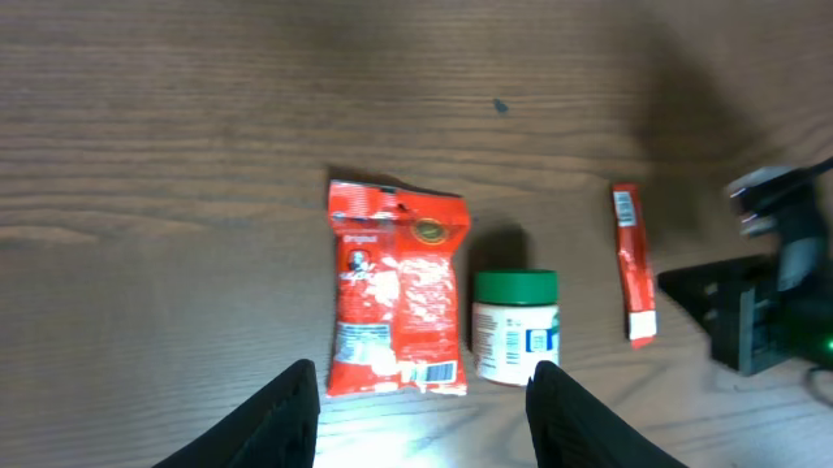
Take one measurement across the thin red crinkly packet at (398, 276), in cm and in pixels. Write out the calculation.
Real size: about 15.7 cm
Endpoints: (397, 388), (399, 188)
Size in the image = sqrt((399 - 397)^2 + (388 - 188)^2) = 200 px
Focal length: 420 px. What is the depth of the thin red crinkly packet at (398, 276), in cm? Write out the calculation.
Depth = focal length * real size / size in the image = 420 * 15.7 / 200 = 33.0 cm
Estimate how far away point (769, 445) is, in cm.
44.7
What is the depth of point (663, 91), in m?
0.424
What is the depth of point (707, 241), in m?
0.433
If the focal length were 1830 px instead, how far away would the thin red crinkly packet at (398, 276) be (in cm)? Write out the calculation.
Depth = focal length * real size / size in the image = 1830 * 15.7 / 200 = 143.7 cm
